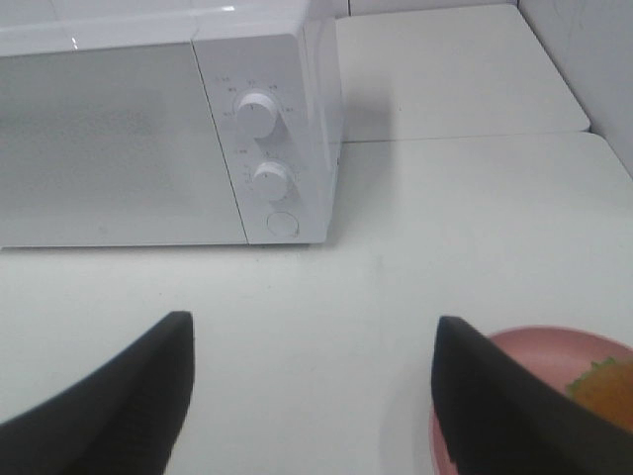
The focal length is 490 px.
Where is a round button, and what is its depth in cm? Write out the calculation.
Location: (258, 113)
Edges: (242, 98), (273, 129)
Size in the image = sqrt((273 - 242)**2 + (129 - 98)**2) = 44 px
Actual size ~ 3.8 cm
Depth = focal length * actual size / size in the image = 490 * 3.8 / 44 = 42.3 cm
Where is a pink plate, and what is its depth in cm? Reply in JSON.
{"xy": [557, 355], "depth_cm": 42.5}
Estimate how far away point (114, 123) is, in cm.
47.0
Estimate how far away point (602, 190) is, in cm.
58.4
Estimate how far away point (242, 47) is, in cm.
41.2
